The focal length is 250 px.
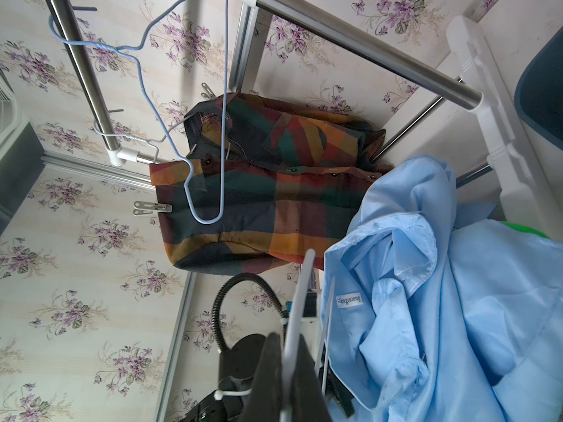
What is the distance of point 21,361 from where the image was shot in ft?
2.13

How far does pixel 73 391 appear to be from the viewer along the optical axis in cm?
66.3

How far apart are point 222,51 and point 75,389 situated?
0.89 metres

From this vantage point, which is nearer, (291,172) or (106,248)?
(291,172)

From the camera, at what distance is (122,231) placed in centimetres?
85.7

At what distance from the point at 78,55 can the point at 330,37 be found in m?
0.33

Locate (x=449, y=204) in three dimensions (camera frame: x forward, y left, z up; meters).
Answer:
(0.270, -0.188, 0.007)

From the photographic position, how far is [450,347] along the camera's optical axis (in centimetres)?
23.1

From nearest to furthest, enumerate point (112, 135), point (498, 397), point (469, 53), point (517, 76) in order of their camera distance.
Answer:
point (498, 397), point (517, 76), point (469, 53), point (112, 135)

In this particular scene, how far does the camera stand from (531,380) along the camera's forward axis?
7.27 inches

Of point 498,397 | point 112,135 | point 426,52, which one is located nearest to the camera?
point 498,397

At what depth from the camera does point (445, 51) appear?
0.49m

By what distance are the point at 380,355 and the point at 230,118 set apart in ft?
1.39

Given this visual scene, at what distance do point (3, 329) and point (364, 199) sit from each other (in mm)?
957

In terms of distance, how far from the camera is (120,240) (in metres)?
0.84

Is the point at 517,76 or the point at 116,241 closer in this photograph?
the point at 517,76

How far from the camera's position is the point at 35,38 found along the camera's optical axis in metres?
0.56

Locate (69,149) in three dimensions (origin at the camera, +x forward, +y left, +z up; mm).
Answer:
(842, 720, 194)

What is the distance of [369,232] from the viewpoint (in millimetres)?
318

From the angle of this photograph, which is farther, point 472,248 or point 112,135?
point 112,135

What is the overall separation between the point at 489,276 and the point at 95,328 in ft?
3.05

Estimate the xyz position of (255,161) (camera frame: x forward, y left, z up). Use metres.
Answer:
(0.499, 0.051, 0.095)

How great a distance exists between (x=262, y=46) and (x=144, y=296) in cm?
76.9
